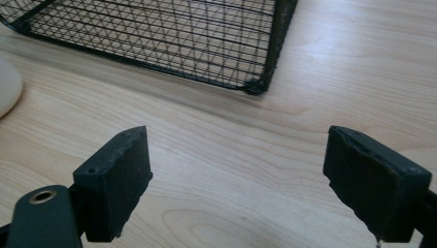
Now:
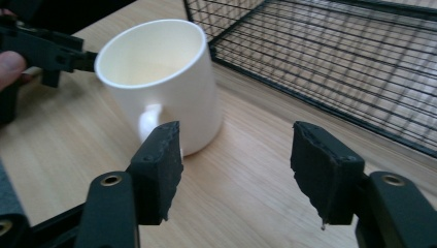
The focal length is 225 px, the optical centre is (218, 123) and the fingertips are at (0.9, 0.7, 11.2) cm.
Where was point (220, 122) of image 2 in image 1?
[20, 90]
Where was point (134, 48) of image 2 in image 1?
out of view
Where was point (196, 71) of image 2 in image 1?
out of view
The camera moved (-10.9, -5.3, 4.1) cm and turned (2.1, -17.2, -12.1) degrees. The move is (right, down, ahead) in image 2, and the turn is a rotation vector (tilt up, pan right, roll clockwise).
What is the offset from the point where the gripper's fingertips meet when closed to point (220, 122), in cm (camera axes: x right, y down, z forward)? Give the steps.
Match in image 1: (20, 90)
Lens distortion: small
With the camera's turn undone = (20, 90) rotated by (-2.1, 17.2, 12.1) degrees = (125, 76)
Disparity in x = 125 - 220 = -95 px
Pixels from centre = 125 - 218 = -93 px
Depth = (focal length * move right - pixels from centre * move ahead) / disparity = (225 * (-10.9) - (-93) * 4.1) / (-95) = (-2452.5 - (-381.3)) / (-95) = -2071.2 / (-95) = 21.8 cm
Right of the camera = (x - centre x) * depth / focal length = (220 - 218) * 21.8 / 225 = 0.2 cm
Down from the camera = (y - centre y) * depth / focal length = (122 - 123) * 21.8 / 225 = -0.1 cm
From the fingertips = (right, down, depth) - fingertips = (0.2, -0.1, 21.8) - (0.9, 0.7, 11.2) = (-0.7, -0.8, 10.6) cm
Between the fingers? no
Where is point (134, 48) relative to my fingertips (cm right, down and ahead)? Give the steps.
Match in image 1: out of view, so can't triangulate
Depth ≈ 18.4 cm
Right of the camera = (x - centre x) * depth / focal length = (134 - 218) * 18.4 / 225 = -6.9 cm
Down from the camera = (y - centre y) * depth / focal length = (48 - 123) * 18.4 / 225 = -6.1 cm
From the fingertips = (right, down, depth) - fingertips = (-6.9, -6.1, 18.4) - (0.9, 0.7, 11.2) = (-7.8, -6.8, 7.2) cm
Between the fingers? no
